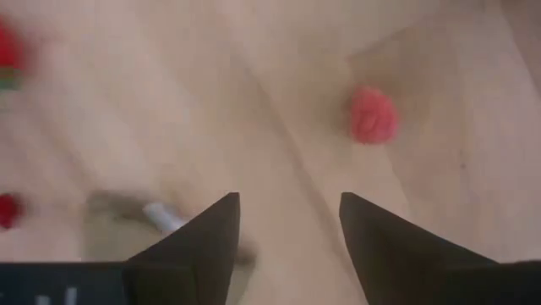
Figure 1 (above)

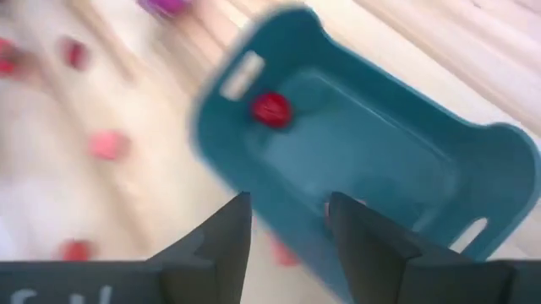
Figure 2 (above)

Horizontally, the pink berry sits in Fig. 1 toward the right.
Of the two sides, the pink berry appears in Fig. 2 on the left.
